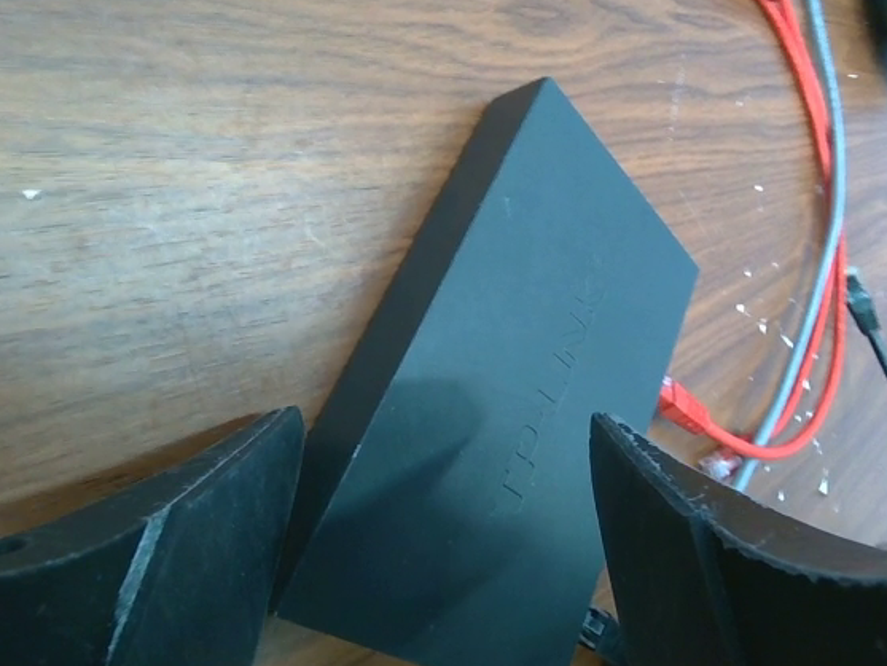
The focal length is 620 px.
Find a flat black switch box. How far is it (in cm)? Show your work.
Position in the image: (499, 397)
Endpoints: (402, 658), (583, 121)
Size in pixels = √((583 − 402)² + (658 − 121)²) = 567 px
True size ≈ 15.7 cm
Depth = focal length × true size / size in pixels = 620 × 15.7 / 567 = 17.2 cm
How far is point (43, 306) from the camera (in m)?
0.122
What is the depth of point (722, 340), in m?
0.295
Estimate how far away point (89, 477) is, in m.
0.127
